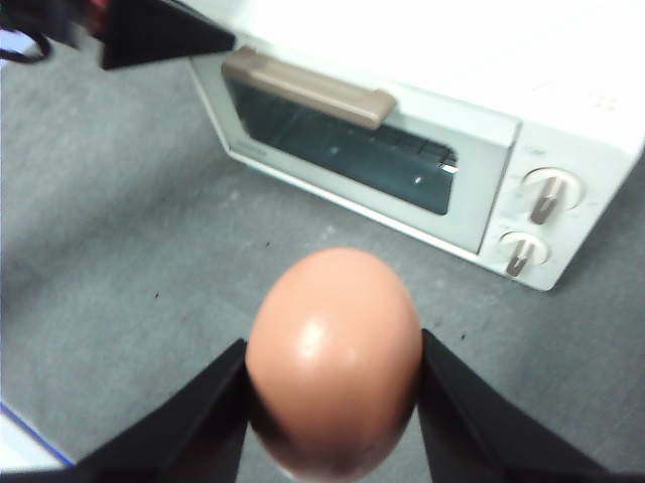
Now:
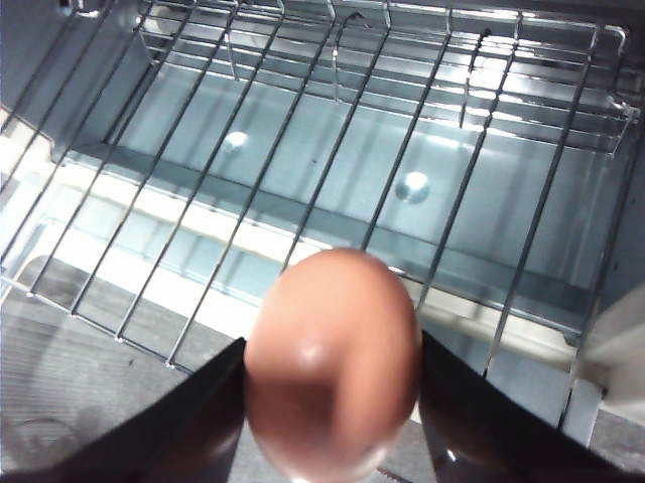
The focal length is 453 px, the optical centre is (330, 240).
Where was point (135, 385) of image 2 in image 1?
[269, 253]
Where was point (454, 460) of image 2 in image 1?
on the gripper
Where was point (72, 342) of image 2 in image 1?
[235, 232]
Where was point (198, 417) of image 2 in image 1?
on the gripper
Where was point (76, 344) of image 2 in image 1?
[237, 233]
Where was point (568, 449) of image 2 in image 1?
on the gripper
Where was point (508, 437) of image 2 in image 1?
on the gripper
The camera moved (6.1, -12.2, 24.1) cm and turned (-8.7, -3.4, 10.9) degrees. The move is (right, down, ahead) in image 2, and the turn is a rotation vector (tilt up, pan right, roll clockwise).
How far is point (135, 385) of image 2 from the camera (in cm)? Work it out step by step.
Match in image 1: (269, 253)
Lens distortion: small
Corrected for the turn = (269, 253) rotated by (8.7, 3.4, -10.9) degrees = (293, 193)
Shift in y = 193 − 385 = -192 px
Pixels from centre = 193 − 240 = -47 px
Depth = (focal length × move down − pixels from centre × move ahead) / shift = (453 × (-12.2) − (-47) × 24.1) / (-192) = (-5526.6 − (-1132.7)) / (-192) = -4393.9 / (-192) = 22.9 cm
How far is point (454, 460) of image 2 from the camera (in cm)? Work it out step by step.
Match in image 1: it moves with the camera, so can't triangulate
Estimated depth ≈ 9.0 cm
